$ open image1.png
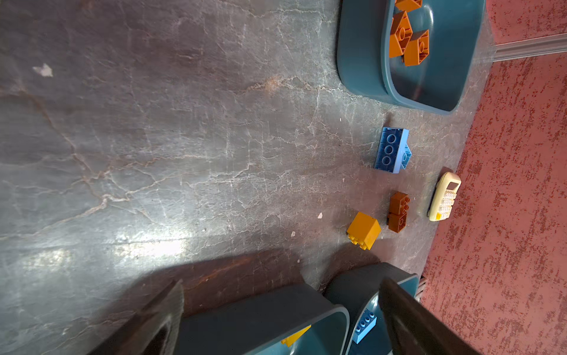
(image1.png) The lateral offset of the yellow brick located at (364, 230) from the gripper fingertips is 13.0 centimetres right.
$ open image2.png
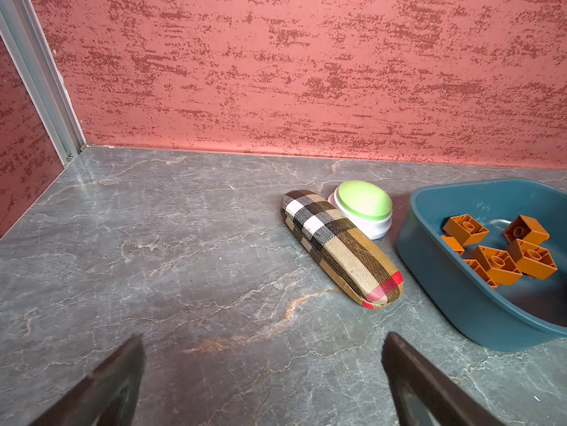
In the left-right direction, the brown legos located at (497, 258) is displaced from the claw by 27.1 centimetres right.
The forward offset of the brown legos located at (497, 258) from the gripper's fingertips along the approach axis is 15.8 centimetres.
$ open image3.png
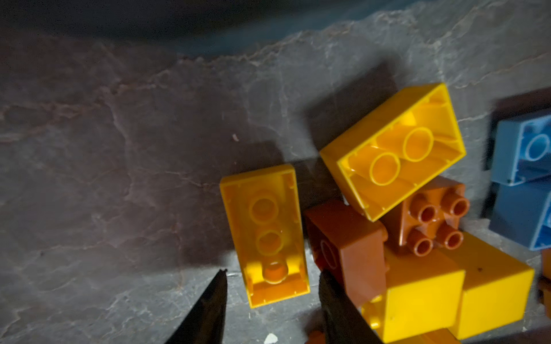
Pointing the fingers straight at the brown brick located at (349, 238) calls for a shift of 3.0 centimetres right and 3.1 centimetres up.
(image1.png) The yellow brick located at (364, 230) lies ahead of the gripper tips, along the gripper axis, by 17.7 centimetres.
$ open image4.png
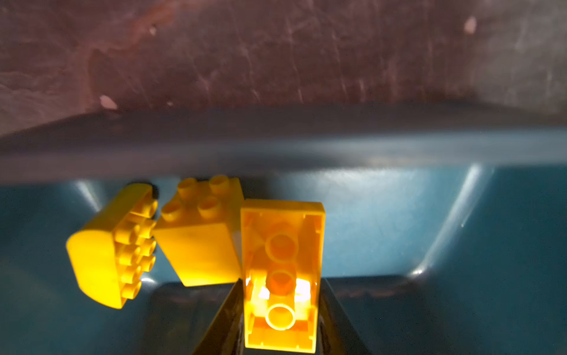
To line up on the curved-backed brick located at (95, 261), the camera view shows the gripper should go up.
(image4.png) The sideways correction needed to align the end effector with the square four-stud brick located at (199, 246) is 3.5 centimetres left.
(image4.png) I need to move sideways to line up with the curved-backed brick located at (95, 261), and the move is 8.4 centimetres left.
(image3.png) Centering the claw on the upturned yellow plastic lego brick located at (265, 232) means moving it 0.3 centimetres left and 2.6 centimetres up.
